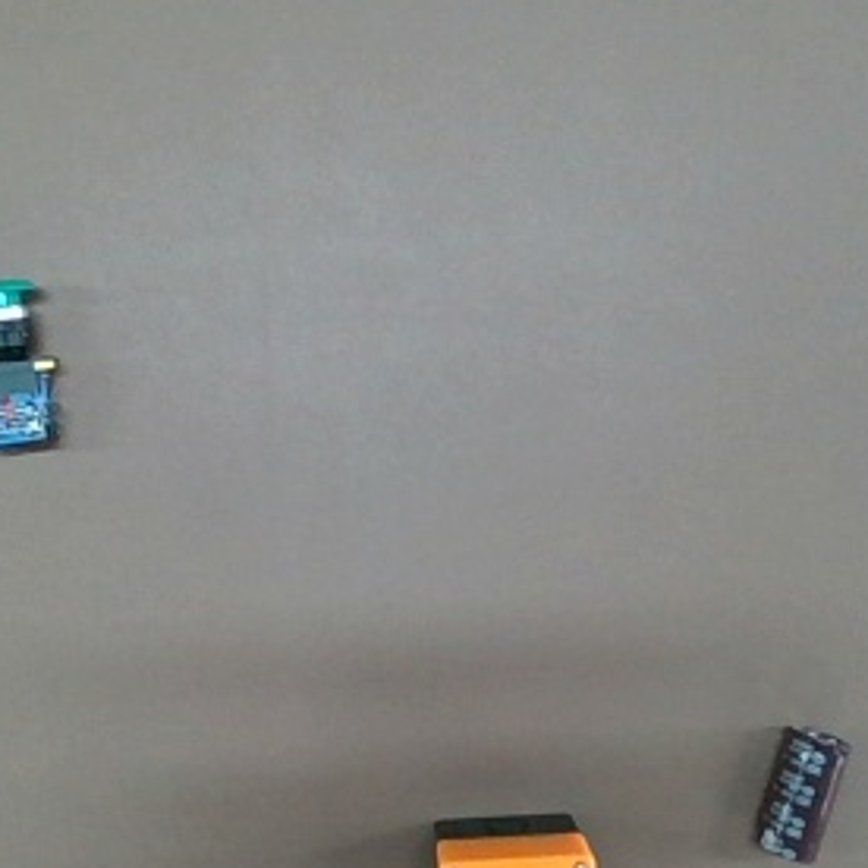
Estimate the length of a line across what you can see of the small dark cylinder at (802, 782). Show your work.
Physical size ≈ 6.3 cm
Edge pixels: (781, 855), (818, 732)
Size in pixels = sqrt((818 - 781)^2 + (855 - 732)^2) = 128 px
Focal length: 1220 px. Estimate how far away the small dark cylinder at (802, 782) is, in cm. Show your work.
Depth = focal length * physical size / size in pixels = 1220 * 6.3 / 128 = 60.0 cm
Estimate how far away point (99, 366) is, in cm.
60.3
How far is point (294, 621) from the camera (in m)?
0.612
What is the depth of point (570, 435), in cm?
60.4
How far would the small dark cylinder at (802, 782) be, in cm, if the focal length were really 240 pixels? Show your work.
Depth = focal length * physical size / size in pixels = 240 * 6.3 / 128 = 11.8 cm
